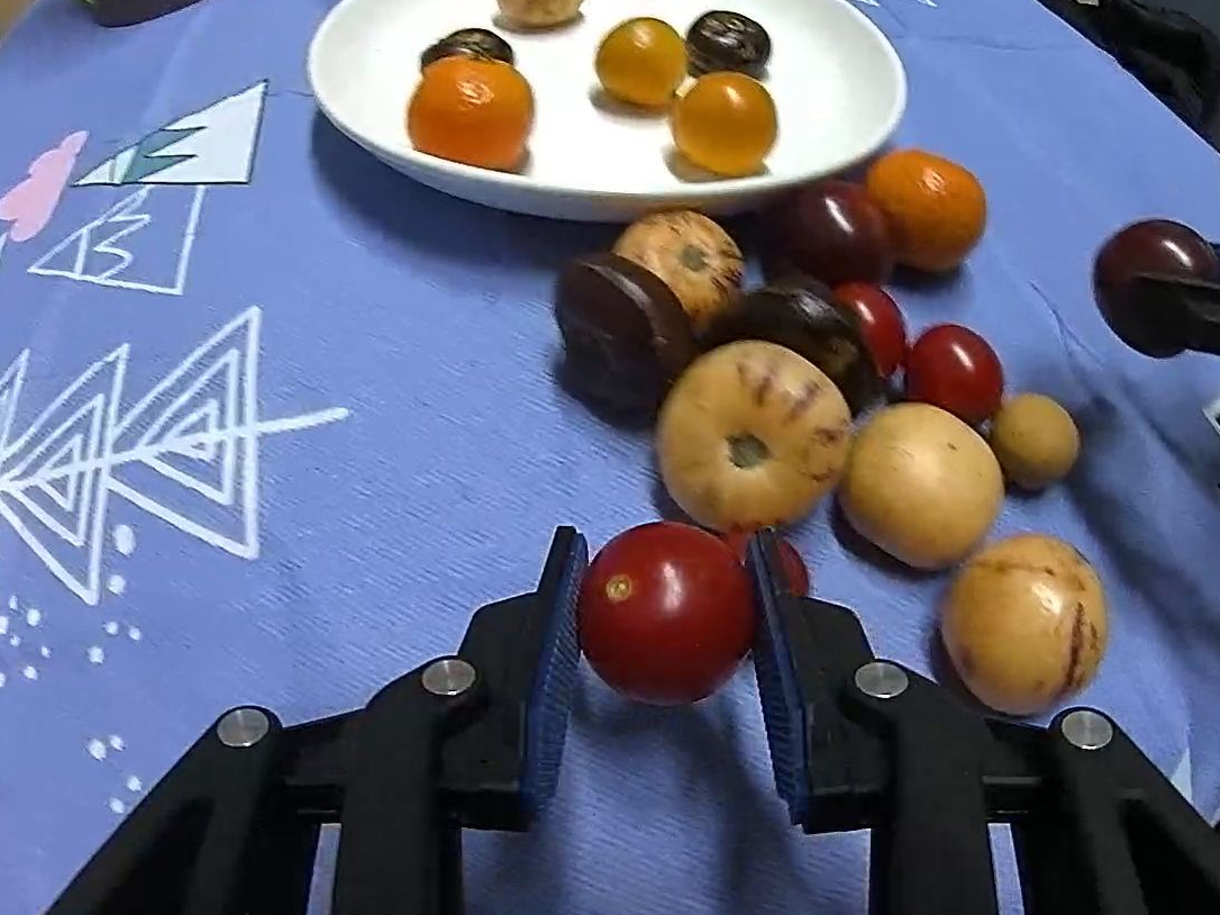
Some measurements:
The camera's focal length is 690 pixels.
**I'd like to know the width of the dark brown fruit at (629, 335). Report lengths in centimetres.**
3.9 centimeters wide.

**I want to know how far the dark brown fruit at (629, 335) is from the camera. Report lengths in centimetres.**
It's 16.7 centimeters away.

